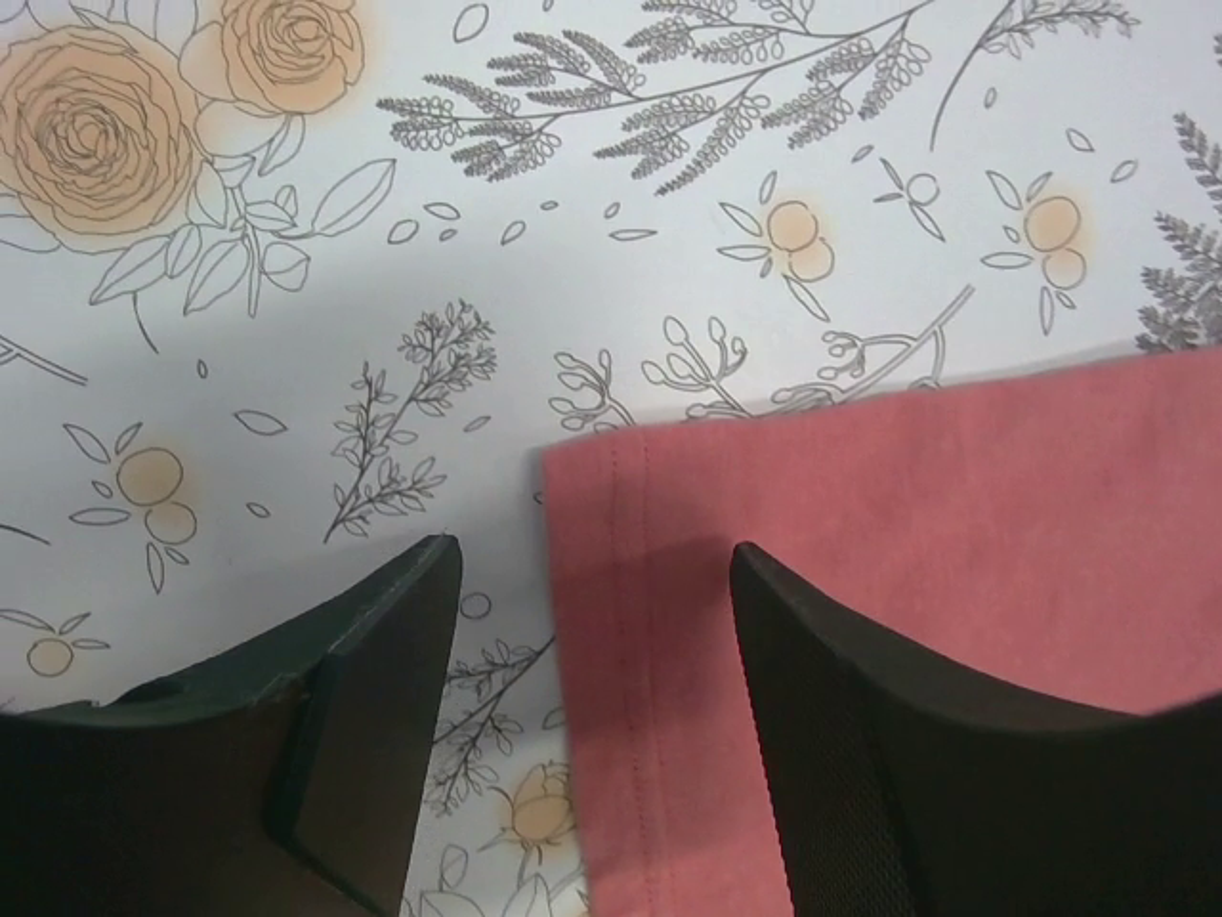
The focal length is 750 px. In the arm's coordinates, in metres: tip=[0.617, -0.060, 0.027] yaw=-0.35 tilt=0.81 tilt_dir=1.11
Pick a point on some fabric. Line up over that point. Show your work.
Fabric: at (1024, 524)
Where the gripper would land: (585, 549)
Offset right in the image ≈ 0.097 m
Offset up in the image ≈ 0.005 m
Image right, in the arm's axes = (cos(yaw), sin(yaw)) = (cos(-0.35), sin(-0.35)) = (0.939, -0.343)
Image up, in the arm's axes = (-sin(yaw), cos(yaw)) = (0.343, 0.939)
Move = offset right · image right + offset up · image up = 0.097 · (0.939, -0.343) + 0.005 · (0.343, 0.939) = (0.093, -0.029) m
Target = tip + move = (0.617, -0.060) + (0.093, -0.029) = (0.710, -0.089) m
Length of the move = √(0.093² + (-0.029)²) = 0.097 m
Lined up to begin with (within 0.02 m)? 0.097 ≥ 0.02, so no
